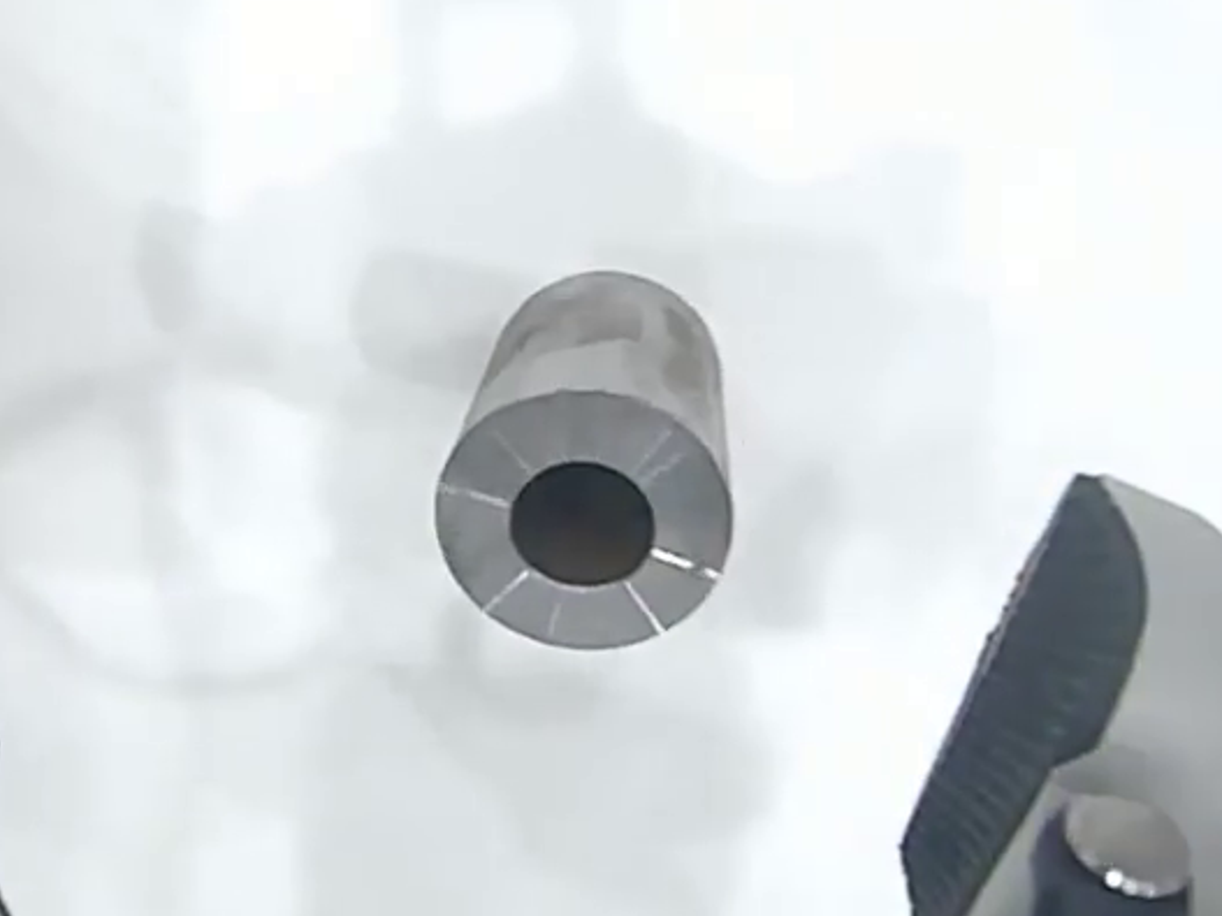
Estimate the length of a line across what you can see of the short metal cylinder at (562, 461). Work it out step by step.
True span ≈ 3.5 cm
Endpoints: (446, 461), (726, 461)
Apparent span = 726 − 446 = 280 px
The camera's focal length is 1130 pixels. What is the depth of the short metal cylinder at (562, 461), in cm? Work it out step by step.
Distance from the camera = focal length × true span / apparent span = 1130 × 3.5 / 280 = 14.1 cm
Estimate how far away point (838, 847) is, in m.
0.228
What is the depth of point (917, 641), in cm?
20.4
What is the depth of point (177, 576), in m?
0.219
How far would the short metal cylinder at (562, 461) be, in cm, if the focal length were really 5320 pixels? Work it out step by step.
Distance from the camera = focal length × true span / apparent span = 5320 × 3.5 / 280 = 66.5 cm
